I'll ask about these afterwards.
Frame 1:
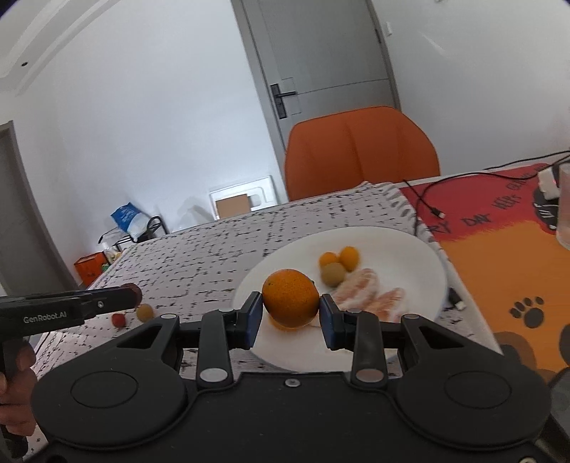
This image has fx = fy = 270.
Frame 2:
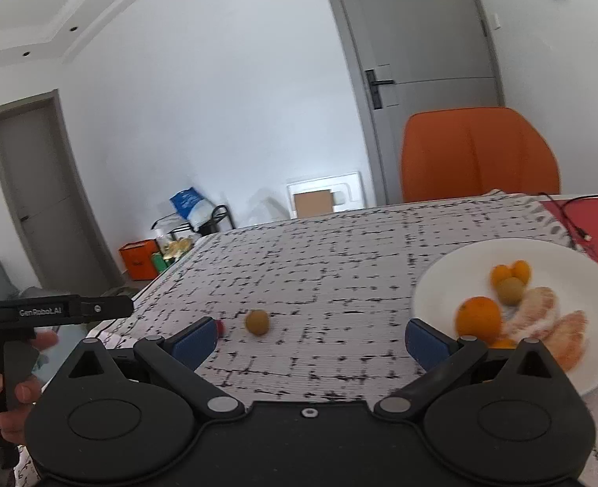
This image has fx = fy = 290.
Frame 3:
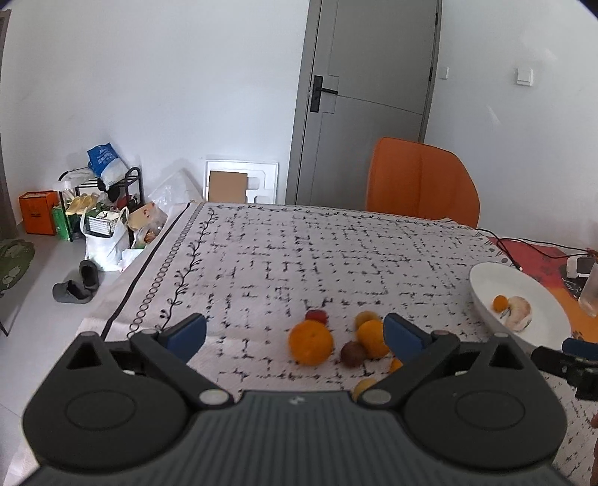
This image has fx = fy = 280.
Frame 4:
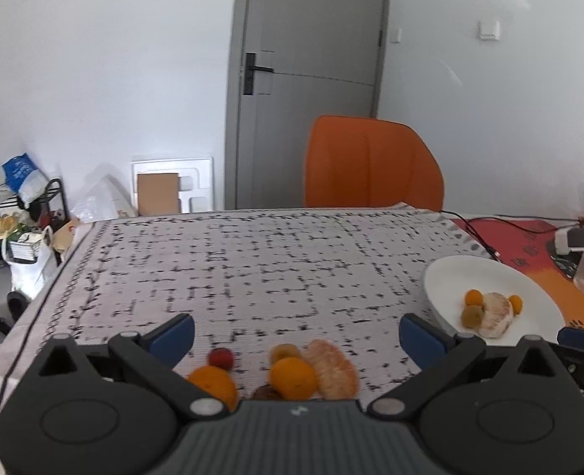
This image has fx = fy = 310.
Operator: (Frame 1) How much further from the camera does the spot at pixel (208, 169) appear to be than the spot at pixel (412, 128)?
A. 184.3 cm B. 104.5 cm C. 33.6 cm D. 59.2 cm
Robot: B
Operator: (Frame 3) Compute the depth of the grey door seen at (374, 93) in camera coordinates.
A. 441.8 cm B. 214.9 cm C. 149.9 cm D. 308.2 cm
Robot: C
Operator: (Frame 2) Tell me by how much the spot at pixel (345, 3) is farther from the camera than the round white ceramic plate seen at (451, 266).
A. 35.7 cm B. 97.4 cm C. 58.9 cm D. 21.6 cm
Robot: B
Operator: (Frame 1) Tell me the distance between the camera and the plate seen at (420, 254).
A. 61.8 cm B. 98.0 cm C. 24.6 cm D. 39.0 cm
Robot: C
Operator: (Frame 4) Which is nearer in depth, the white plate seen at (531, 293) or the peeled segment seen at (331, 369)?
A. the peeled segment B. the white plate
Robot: A
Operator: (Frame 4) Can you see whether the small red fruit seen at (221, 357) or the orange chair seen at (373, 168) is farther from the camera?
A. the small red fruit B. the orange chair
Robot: B
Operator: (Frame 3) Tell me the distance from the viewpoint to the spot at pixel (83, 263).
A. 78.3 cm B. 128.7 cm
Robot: B
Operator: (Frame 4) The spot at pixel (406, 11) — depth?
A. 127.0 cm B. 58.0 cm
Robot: A
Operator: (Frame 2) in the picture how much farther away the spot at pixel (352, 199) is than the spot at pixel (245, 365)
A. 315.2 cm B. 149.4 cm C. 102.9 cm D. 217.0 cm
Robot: B
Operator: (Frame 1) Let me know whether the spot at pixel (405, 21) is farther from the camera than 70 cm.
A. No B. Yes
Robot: B
